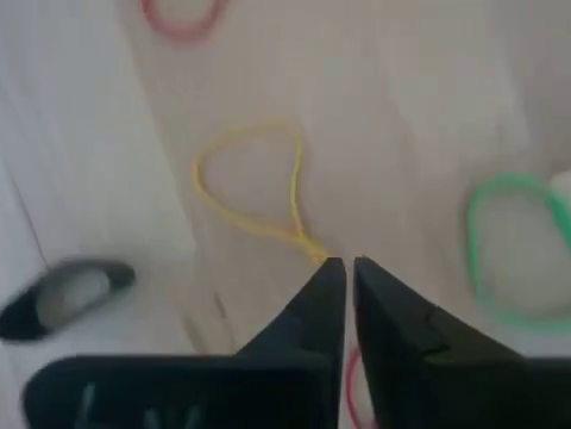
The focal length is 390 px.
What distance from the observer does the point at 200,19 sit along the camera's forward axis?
157 mm

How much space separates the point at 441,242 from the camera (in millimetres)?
153

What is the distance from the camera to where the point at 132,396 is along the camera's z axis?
35mm

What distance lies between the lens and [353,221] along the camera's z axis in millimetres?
155

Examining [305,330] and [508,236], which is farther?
[508,236]

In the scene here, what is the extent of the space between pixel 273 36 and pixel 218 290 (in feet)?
0.345

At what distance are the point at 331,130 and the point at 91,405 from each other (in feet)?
0.441

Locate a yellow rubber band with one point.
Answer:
(251,192)

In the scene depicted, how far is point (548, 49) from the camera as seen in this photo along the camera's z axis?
0.145 meters

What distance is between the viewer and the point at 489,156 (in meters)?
0.149

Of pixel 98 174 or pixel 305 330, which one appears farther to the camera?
pixel 98 174

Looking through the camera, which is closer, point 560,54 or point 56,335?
point 560,54

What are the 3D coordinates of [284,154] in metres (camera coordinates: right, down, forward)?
(0.000, -0.024, 0.157)

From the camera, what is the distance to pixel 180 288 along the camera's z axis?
16.3 cm

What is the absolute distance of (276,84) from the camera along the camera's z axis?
15.6 cm

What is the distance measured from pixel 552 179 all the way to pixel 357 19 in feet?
0.327

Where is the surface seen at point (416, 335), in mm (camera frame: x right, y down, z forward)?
(22, 20, 63)

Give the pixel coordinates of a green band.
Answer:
[537, 255]

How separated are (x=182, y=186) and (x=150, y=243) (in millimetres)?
27
